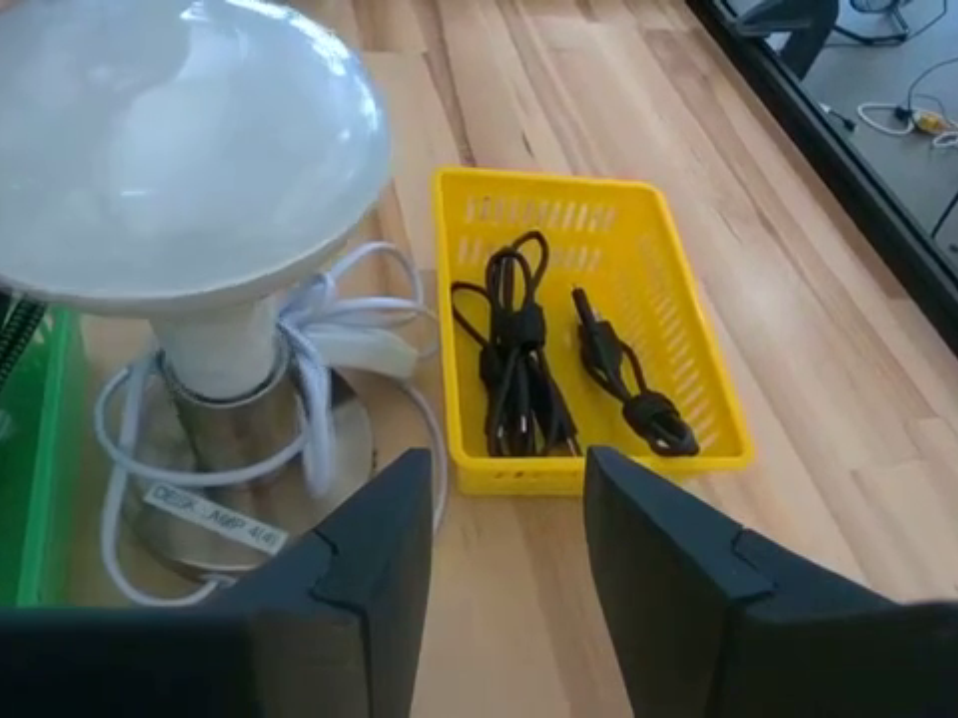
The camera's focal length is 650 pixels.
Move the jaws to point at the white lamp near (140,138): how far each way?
Left: 67 millimetres and up: 53 millimetres
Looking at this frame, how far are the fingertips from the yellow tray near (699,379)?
178 millimetres
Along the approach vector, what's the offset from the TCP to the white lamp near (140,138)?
27 millimetres
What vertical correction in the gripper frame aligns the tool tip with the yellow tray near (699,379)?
Down: 43 millimetres
